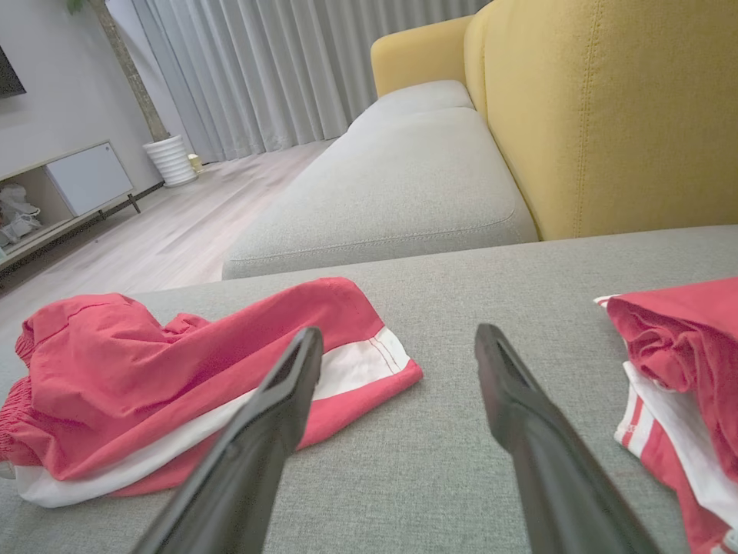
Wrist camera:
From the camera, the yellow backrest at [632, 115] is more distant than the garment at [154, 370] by 177 mm.
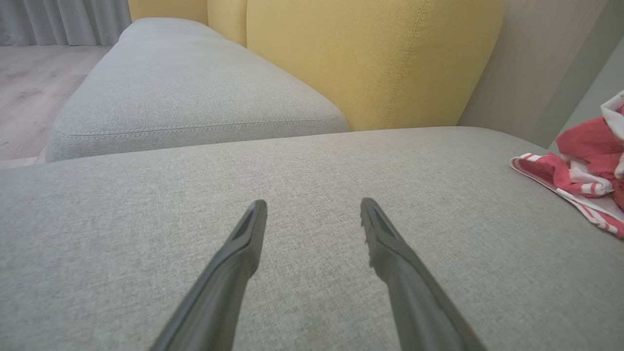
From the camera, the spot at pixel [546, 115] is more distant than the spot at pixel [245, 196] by 328 mm.
